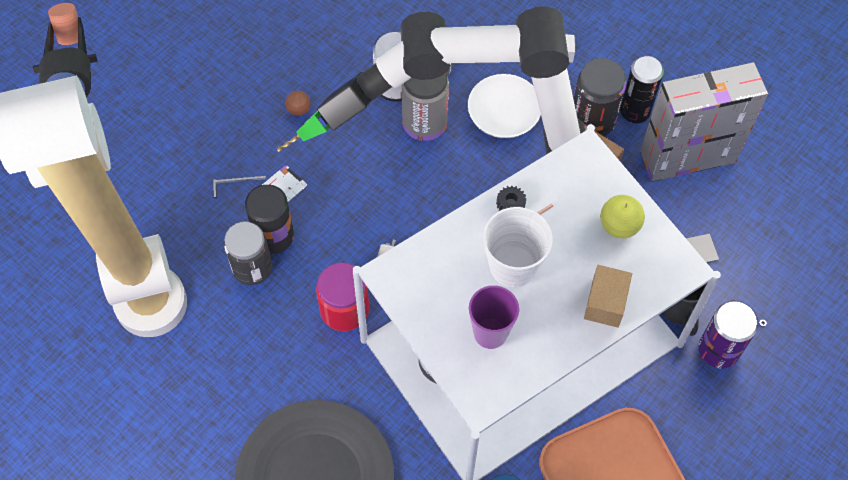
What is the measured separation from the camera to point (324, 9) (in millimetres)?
2237

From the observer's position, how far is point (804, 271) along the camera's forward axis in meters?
2.015

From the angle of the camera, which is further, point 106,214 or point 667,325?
point 667,325

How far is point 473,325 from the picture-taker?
5.289 feet

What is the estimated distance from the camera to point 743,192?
81.82 inches

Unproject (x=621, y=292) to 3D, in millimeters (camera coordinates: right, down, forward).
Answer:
(262, 70, 1657)

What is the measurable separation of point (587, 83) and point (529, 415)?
1.774 feet

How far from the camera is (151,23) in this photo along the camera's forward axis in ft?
7.291

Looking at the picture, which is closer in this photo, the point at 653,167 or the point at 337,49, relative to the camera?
the point at 653,167

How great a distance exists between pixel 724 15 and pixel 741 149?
12.11 inches

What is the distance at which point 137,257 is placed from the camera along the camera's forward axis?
173.9cm

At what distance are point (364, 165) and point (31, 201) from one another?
0.554 meters

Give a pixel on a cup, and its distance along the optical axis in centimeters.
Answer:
(493, 315), 167.8 centimeters

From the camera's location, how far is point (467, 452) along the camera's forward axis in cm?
187.2

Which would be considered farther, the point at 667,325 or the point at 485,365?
the point at 667,325

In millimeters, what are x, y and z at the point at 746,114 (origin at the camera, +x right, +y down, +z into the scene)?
(505, -196, 1953)

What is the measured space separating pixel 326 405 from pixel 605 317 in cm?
47.8

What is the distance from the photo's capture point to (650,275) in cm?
171.8
